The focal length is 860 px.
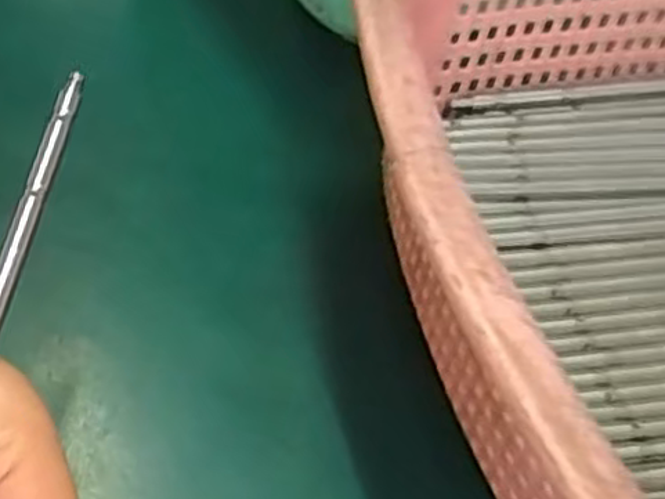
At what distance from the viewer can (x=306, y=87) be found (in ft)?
1.122

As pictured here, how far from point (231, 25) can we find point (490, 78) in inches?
4.16

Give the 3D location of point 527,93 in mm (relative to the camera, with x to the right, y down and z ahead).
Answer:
(58, -50, 325)

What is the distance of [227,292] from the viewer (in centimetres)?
27.9

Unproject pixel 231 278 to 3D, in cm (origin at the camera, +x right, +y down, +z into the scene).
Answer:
(-3.4, 0.9, 28.2)

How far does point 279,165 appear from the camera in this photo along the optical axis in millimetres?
313

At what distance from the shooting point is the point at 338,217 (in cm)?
30.1

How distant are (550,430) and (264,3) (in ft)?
0.827

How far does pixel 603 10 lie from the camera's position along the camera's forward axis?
0.317m

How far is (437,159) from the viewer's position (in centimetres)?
21.4

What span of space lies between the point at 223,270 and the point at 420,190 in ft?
0.309

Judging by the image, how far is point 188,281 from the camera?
0.278 meters

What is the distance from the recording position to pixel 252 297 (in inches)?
10.96

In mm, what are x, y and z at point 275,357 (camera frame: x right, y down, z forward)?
(-18, 33, 265)

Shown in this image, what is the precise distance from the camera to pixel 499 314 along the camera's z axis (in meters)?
0.188
